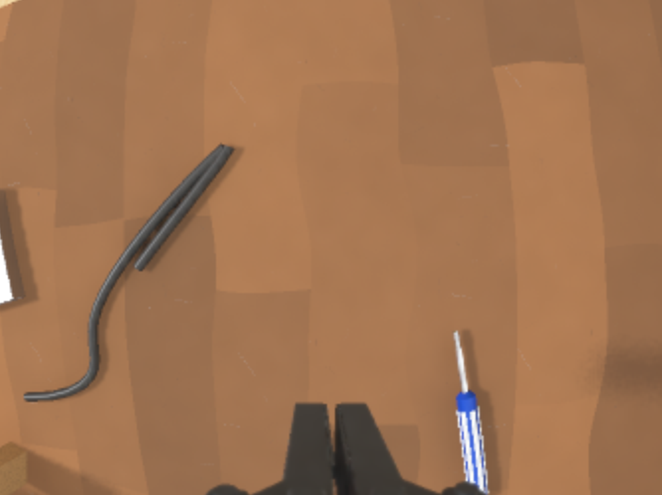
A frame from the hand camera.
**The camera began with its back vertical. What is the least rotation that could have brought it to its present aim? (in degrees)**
83 deg

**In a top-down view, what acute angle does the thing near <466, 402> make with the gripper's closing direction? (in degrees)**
76 deg

